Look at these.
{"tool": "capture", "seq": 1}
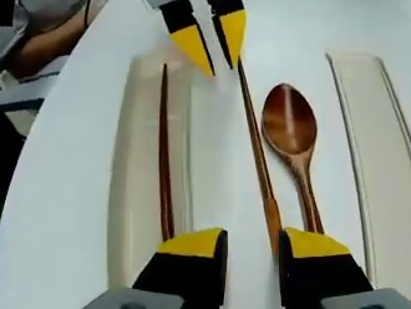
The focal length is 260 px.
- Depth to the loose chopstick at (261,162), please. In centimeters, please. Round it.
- 18cm
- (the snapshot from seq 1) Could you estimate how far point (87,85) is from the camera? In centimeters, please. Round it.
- 26cm
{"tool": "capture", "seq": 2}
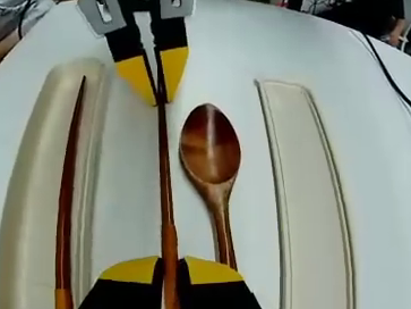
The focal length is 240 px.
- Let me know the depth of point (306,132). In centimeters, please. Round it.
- 19cm
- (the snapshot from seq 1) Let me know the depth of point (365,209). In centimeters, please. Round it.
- 15cm
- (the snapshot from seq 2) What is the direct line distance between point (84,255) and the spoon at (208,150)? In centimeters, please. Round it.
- 10cm
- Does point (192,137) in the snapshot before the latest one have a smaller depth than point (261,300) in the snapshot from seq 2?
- no
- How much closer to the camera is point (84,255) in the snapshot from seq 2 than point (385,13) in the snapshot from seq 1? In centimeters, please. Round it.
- 14cm
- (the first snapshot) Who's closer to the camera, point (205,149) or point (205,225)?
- point (205,225)
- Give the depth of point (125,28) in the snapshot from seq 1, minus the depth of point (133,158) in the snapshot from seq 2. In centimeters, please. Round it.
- 15cm
